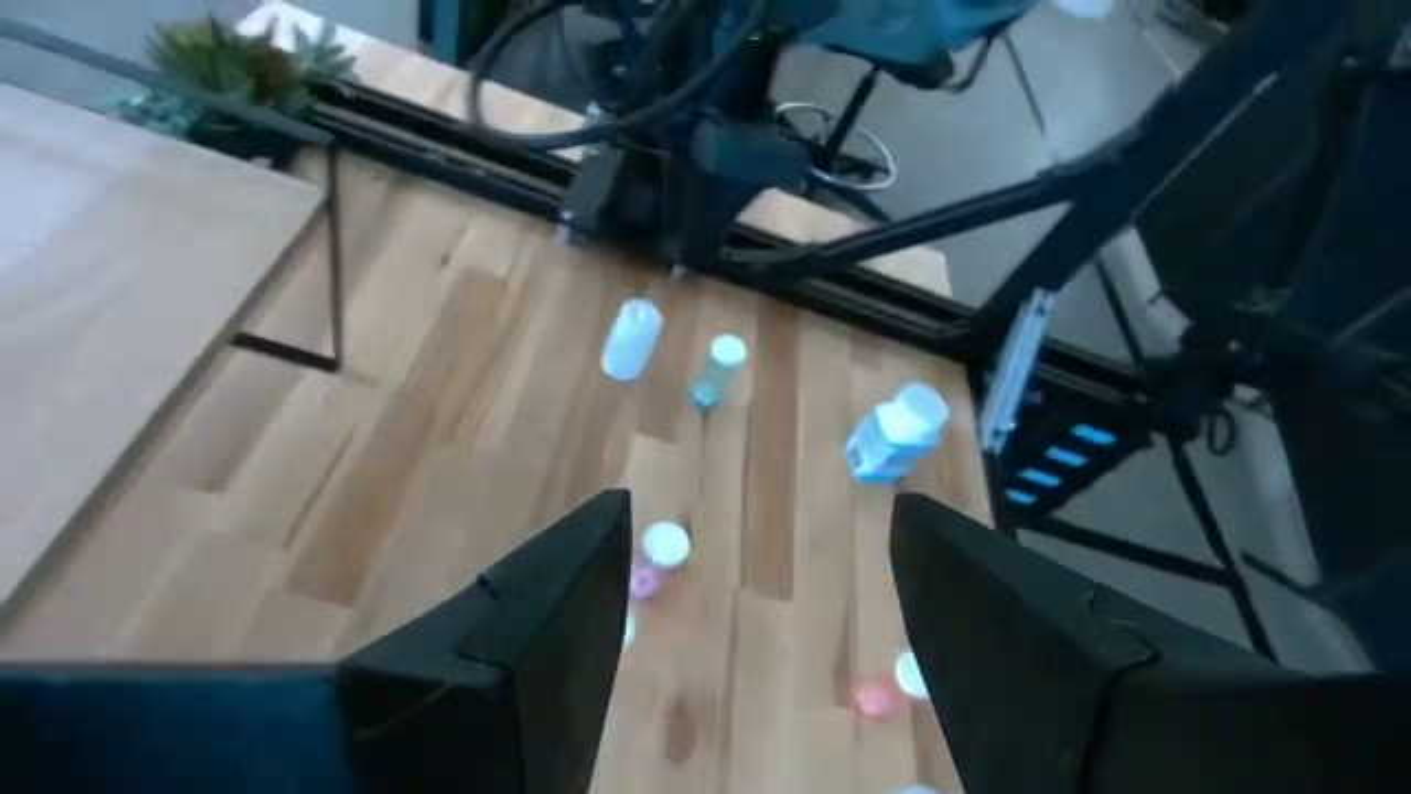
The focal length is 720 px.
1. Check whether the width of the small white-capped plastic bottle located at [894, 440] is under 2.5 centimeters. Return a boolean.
false
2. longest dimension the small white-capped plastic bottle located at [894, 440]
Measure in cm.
9.4 centimeters
